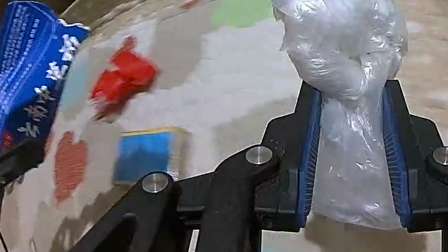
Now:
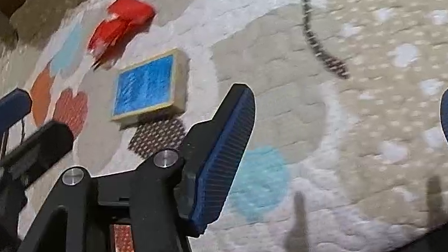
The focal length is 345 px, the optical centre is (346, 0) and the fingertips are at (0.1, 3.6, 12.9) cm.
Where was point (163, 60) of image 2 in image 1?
[163, 135]
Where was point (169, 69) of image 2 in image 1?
[168, 147]
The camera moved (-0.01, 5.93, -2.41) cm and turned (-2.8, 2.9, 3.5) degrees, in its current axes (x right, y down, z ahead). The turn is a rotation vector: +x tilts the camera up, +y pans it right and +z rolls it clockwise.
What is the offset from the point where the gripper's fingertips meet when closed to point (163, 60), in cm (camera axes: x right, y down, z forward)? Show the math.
Same point in image 1: (163, 135)
Lens distortion: too large to triangulate
Depth by eye ≈ 26.1 cm
Right of the camera ≈ -15.5 cm
Down from the camera ≈ 5.1 cm
Offset = (right, down, depth) - fingertips = (-15.5, 5.1, 26.1) - (0.1, 3.6, 12.9) = (-15.6, 1.5, 13.2) cm
Between the fingers? no
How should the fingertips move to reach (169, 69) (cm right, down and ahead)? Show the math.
Same point in image 1: (168, 147)
Lens distortion: too large to triangulate
Depth by eye ≈ 25.4 cm
Right of the camera ≈ -14.6 cm
Down from the camera ≈ 5.7 cm
Offset = (right, down, depth) - fingertips = (-14.6, 5.7, 25.4) - (0.1, 3.6, 12.9) = (-14.7, 2.1, 12.5) cm
Between the fingers? no
